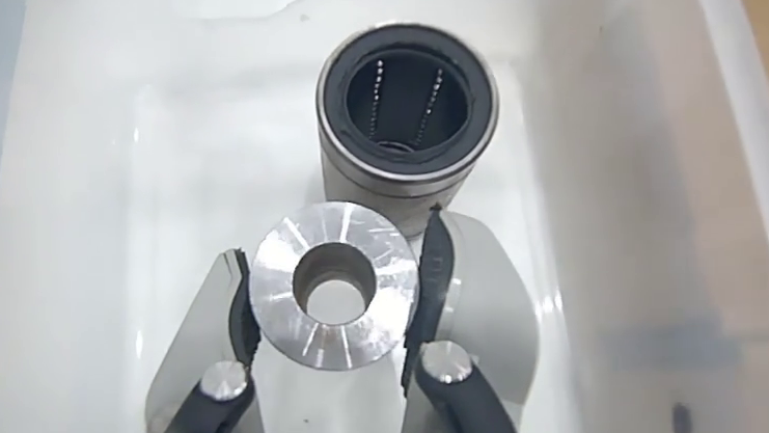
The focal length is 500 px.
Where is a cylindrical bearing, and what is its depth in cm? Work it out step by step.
Position in the image: (408, 103)
Edge pixels: (319, 85), (479, 157)
Size in pixels = sqrt((479 - 319)^2 + (157 - 85)^2) = 175 px
True size: about 4.9 cm
Distance = focal length * true size / size in pixels = 500 * 4.9 / 175 = 14.0 cm
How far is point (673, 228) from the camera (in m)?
0.133
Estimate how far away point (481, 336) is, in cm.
10.1
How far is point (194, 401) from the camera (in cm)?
8.4
